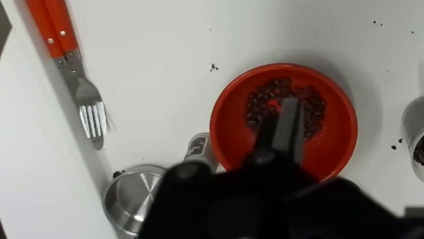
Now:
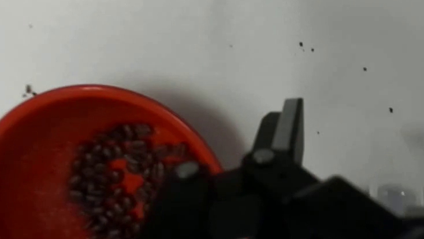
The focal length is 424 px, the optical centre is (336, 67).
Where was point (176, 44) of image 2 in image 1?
[299, 29]
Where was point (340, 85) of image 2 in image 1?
[398, 42]
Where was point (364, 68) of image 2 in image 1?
[411, 32]
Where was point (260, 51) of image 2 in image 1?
[350, 28]
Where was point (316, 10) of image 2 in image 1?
[382, 1]
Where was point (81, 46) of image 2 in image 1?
[242, 37]
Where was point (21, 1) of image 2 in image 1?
[203, 14]
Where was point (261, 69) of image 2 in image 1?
[351, 38]
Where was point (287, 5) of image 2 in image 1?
[365, 0]
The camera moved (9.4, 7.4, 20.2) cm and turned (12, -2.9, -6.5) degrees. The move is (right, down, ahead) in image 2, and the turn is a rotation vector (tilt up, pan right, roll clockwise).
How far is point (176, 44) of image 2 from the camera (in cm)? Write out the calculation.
Same point in image 1: (299, 29)
Lens distortion: small
Without the rotation = (299, 29) rotated by (-12, 2.9, 6.5) degrees = (320, 115)
Parallax in x = 320 - 176 = 144 px
Pixels from centre = 320 - 336 = -16 px
Depth = (focal length × move right - pixels from centre × move ahead) / parallax = (424 × 9.4 - (-16) × 20.2) / 144 = (3985.6 - (-323.2)) / 144 = 4308.8 / 144 = 29.9 cm
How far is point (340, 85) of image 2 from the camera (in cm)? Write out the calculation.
Same point in image 1: (398, 42)
Lens distortion: small
Without the rotation = (398, 42) rotated by (-12, 2.9, 6.5) degrees = (418, 140)
Parallax in x = 418 - 340 = 78 px
Pixels from centre = 418 - 336 = 82 px
Depth = (focal length × move right - pixels from centre × move ahead) / parallax = (424 × 9.4 - 82 × 20.2) / 78 = (3985.6 - 1656.4) / 78 = 2329.2 / 78 = 29.9 cm
